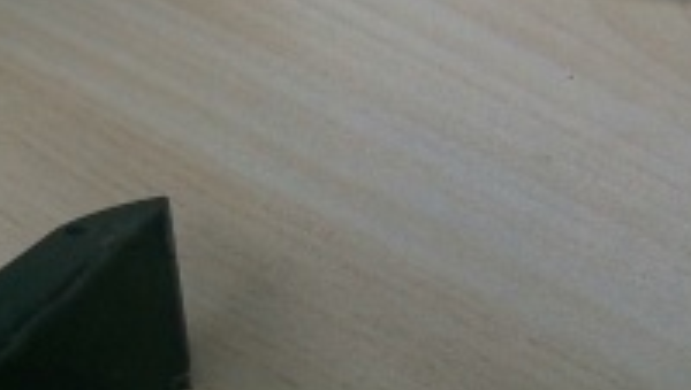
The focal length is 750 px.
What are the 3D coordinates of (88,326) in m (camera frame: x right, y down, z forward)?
(-0.022, 0.011, 0.071)

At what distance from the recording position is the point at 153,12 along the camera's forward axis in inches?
5.14

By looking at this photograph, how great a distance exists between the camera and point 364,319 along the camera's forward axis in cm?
10.1

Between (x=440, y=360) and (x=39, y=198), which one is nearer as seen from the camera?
(x=440, y=360)

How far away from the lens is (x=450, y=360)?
9.7 centimetres

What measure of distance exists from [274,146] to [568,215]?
0.045m

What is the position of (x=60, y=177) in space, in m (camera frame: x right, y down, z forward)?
(-0.041, -0.003, 0.119)

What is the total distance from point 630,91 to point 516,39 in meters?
0.020

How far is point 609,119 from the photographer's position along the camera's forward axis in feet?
0.356

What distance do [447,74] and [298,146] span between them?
0.026m

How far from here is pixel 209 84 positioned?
0.122 metres

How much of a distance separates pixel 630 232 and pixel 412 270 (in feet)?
0.101

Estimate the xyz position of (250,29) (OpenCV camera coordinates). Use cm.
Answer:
(-1.5, -2.7, 12.6)

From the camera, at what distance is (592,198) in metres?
0.104

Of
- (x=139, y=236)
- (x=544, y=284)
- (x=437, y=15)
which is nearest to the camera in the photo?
(x=139, y=236)

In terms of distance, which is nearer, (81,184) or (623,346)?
(623,346)

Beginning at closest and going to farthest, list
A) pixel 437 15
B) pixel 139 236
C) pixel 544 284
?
1. pixel 139 236
2. pixel 544 284
3. pixel 437 15

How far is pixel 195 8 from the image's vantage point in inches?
5.10

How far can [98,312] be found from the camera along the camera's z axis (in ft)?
0.236

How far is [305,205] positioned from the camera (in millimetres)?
110

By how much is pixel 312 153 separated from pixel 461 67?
2.7 centimetres

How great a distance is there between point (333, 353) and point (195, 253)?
2.5 cm

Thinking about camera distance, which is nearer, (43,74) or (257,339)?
(257,339)
